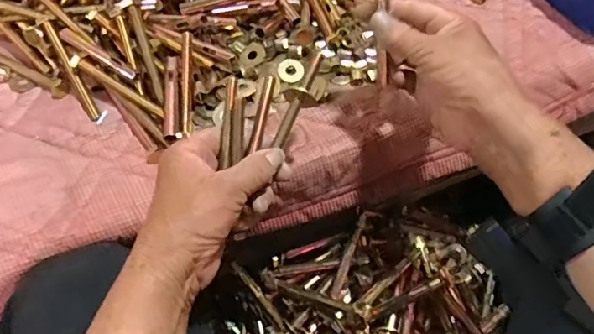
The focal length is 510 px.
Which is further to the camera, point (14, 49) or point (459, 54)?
point (14, 49)

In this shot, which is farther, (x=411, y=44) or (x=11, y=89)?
(x=11, y=89)

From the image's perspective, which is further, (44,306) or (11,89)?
(11,89)

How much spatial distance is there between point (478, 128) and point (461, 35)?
0.067 meters

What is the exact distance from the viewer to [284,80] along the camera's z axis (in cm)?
47.6

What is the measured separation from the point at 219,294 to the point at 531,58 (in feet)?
1.429

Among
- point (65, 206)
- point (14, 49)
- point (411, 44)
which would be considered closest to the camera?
point (411, 44)

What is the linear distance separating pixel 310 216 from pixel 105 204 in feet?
0.591

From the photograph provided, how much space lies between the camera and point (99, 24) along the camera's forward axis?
47.8cm

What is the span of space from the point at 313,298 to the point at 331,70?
21.9 centimetres

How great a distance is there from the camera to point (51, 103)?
0.468 m

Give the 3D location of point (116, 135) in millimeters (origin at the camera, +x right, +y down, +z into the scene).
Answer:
(-160, -28, 448)

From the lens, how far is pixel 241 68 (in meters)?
0.476

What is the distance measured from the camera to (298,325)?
503mm

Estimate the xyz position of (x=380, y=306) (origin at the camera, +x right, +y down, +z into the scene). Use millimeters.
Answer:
(80, 133, 484)

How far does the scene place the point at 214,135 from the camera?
37.2cm

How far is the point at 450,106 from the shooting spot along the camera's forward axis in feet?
1.166

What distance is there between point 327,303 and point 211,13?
0.998 ft

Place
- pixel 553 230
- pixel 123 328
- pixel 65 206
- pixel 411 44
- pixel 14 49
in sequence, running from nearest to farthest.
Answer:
1. pixel 123 328
2. pixel 553 230
3. pixel 411 44
4. pixel 65 206
5. pixel 14 49

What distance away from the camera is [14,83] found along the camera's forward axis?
483 mm

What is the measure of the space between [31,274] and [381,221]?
0.338 m

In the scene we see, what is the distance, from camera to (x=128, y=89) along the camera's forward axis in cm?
44.6

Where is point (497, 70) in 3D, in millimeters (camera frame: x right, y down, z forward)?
(135, -65, 341)
